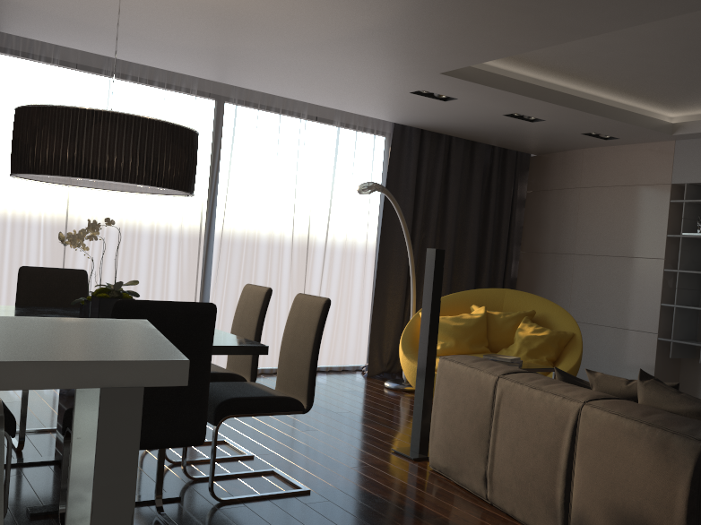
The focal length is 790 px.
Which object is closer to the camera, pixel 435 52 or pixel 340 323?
pixel 435 52

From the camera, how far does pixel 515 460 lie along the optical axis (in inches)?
140

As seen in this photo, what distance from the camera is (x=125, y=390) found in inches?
48.8

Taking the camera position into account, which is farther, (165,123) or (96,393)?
(165,123)

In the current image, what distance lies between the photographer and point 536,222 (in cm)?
871

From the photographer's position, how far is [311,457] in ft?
15.1

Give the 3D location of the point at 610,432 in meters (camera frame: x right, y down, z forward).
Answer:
(1.01, 0.67, 2.97)

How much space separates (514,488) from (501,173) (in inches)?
223

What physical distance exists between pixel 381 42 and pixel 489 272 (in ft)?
14.6

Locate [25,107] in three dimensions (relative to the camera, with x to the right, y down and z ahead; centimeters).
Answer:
(-139, -67, 365)

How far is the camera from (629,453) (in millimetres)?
2843

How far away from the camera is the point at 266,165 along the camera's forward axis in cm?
750

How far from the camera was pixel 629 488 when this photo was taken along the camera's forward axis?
2811 millimetres

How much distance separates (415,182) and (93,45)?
330 cm

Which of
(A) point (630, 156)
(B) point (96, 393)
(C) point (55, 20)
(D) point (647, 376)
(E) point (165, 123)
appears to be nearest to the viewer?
(B) point (96, 393)

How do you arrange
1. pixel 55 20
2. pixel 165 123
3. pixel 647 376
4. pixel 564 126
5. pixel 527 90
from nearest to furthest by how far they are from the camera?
1. pixel 647 376
2. pixel 165 123
3. pixel 55 20
4. pixel 527 90
5. pixel 564 126

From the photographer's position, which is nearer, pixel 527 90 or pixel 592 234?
pixel 527 90

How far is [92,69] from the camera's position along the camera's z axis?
656cm

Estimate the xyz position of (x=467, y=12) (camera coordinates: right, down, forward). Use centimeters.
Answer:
(61, -130, 409)

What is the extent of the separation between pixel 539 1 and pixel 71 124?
7.26ft

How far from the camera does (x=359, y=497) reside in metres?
3.89

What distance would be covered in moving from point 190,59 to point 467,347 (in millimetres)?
3042

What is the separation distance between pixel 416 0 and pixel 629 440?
7.91ft
